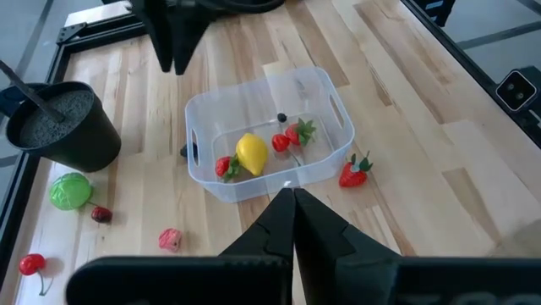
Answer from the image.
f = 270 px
Sideways direction for the strawberry at (353, 177) to reach alignment with the gripper, in image terms: left.
Toward the yellow lemon at (252, 152), the strawberry at (353, 177) needs a camera-frame move of 129 millimetres left, 32 millimetres up and 15 millimetres forward.
